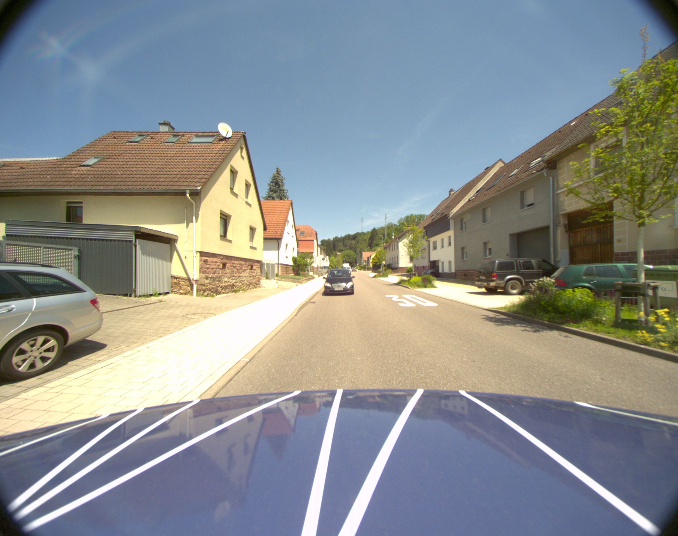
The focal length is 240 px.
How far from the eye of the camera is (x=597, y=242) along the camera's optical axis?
11.5m

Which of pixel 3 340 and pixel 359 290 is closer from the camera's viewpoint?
pixel 3 340

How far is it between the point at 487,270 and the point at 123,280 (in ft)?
50.5

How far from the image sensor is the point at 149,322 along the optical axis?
6.19 meters

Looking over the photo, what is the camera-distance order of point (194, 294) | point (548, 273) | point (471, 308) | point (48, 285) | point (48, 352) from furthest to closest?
point (548, 273) > point (194, 294) > point (471, 308) > point (48, 285) > point (48, 352)

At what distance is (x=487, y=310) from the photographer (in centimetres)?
859

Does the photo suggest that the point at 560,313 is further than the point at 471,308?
No

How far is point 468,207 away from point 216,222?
21.0 meters

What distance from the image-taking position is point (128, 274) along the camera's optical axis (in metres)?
8.25

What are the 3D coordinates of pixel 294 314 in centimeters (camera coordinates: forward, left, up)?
(861, 166, -159)

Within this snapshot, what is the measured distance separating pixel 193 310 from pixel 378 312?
642 centimetres

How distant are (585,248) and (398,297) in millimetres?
9648

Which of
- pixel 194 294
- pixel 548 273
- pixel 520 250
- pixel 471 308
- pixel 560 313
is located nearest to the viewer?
pixel 560 313

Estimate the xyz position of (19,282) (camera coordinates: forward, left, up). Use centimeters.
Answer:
(302, 407, -15)

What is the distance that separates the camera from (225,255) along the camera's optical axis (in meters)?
12.4

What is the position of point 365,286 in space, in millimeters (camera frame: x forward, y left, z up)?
(21564, -2257, -1407)

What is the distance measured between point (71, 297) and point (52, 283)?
28 cm

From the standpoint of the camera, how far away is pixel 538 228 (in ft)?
46.9

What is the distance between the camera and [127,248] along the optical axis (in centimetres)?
825

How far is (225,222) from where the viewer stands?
42.4ft

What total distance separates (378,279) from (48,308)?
30002 mm

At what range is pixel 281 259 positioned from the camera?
79.2 feet

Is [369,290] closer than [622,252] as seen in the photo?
No
